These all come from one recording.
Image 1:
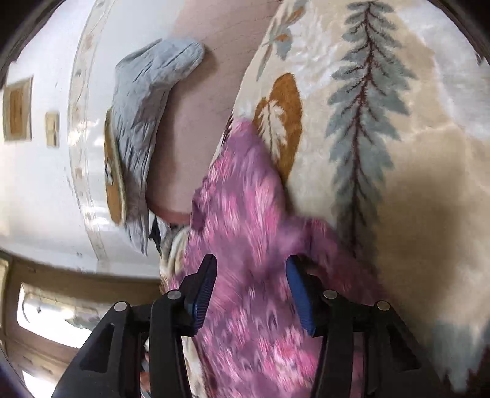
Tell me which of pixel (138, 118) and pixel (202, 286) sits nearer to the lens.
pixel (202, 286)
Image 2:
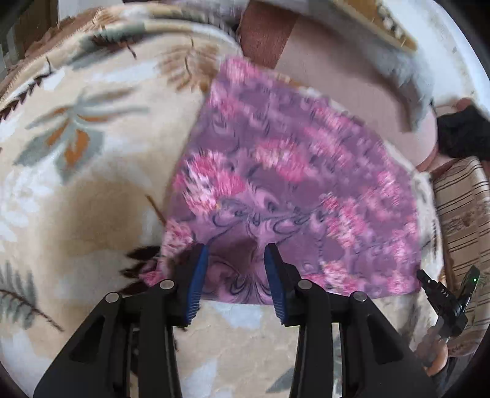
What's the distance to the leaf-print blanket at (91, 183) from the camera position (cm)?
11.9
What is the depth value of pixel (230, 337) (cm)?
12.1
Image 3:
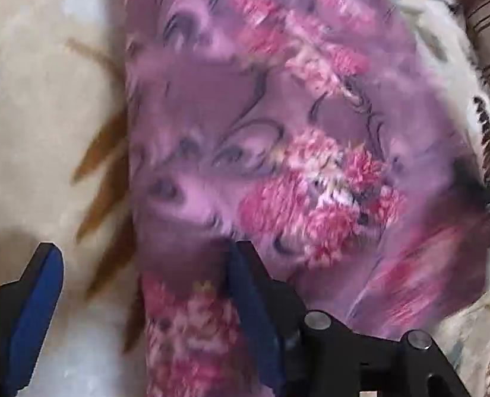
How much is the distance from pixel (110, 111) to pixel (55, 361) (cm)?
11.1
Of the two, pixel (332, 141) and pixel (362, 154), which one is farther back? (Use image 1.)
pixel (332, 141)
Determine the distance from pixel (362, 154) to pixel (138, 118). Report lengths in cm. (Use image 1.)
38.2
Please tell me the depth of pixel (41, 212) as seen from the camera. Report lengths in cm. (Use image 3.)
12.8
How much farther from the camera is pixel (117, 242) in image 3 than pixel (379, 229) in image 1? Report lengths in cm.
5.3
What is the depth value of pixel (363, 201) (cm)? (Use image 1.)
10.1
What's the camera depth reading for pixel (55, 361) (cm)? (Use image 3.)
11.9
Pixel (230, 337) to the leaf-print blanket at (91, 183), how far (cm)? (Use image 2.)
16.7
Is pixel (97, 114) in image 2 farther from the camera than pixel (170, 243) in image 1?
no
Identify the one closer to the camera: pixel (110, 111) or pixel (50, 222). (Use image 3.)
pixel (50, 222)
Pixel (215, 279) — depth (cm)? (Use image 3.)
12.6
